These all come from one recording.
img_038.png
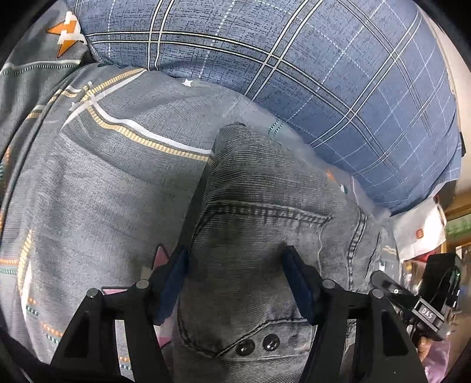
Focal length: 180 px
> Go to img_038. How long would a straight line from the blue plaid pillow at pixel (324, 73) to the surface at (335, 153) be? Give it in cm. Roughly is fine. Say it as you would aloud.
Seventeen centimetres.
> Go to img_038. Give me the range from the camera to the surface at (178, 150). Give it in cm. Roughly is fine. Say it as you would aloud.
Sixteen centimetres.
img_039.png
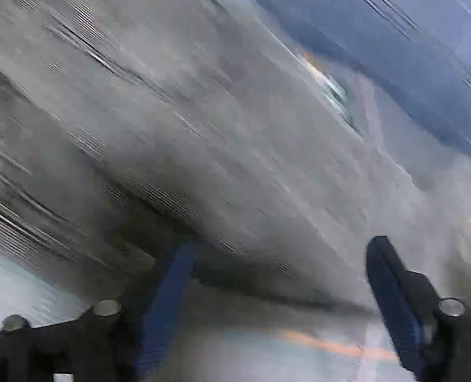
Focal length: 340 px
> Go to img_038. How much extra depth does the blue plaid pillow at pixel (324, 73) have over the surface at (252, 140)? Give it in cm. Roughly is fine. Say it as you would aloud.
Six centimetres.
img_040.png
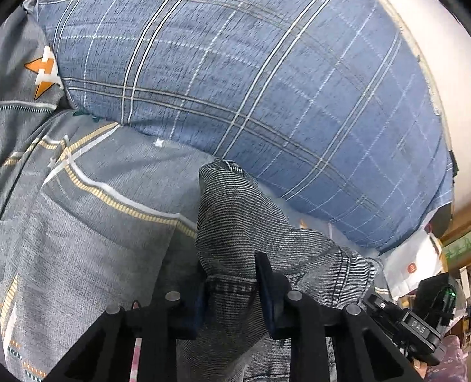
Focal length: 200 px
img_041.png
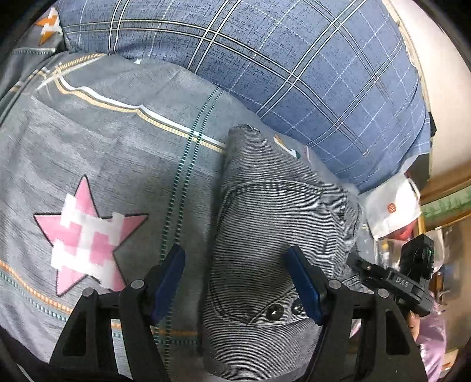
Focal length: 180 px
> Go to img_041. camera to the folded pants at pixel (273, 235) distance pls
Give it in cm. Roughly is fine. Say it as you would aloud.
Thirteen centimetres.
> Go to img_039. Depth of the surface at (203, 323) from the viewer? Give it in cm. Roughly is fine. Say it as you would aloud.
Twenty centimetres.
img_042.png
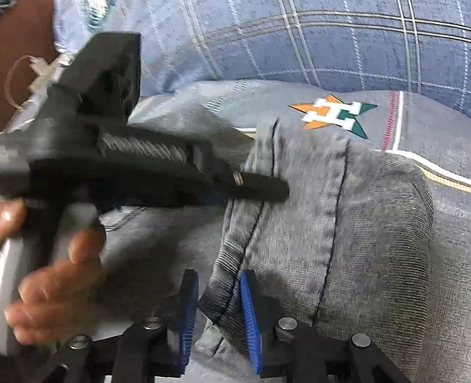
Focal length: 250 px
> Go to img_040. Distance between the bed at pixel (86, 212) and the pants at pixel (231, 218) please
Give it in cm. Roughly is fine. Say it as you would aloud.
Fourteen centimetres.
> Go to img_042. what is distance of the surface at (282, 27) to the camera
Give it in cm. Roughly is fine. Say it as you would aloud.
Twenty-eight centimetres.
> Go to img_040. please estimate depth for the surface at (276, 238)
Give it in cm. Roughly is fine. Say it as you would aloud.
Fourteen centimetres.
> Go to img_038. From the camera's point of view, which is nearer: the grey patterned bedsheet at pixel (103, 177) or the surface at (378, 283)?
The grey patterned bedsheet at pixel (103, 177).
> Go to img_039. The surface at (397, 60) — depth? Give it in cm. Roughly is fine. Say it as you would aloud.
Forty-two centimetres.
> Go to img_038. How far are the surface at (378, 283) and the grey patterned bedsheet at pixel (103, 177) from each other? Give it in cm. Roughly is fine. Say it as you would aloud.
Thirty centimetres.
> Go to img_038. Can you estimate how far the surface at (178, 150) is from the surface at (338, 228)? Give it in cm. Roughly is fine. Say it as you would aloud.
Sixteen centimetres.
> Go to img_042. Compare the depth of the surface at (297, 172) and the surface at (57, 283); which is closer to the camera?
The surface at (57, 283).
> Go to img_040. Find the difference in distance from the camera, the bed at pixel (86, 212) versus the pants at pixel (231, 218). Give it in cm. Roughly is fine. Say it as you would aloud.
Three centimetres.
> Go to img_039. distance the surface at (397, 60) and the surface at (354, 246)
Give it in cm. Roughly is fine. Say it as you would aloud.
Thirty centimetres.
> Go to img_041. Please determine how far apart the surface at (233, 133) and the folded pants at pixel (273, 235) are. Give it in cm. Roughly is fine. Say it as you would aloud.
Ten centimetres.
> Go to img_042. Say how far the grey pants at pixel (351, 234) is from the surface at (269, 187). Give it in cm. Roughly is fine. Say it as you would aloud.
Five centimetres.
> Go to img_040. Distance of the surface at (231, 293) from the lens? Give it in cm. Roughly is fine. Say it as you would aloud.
Ten centimetres.
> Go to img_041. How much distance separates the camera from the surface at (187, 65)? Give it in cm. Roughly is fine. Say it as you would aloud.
Twenty-three centimetres.
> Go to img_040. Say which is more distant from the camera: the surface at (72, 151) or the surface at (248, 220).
The surface at (72, 151).
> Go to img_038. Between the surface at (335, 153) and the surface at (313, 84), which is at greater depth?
The surface at (335, 153).
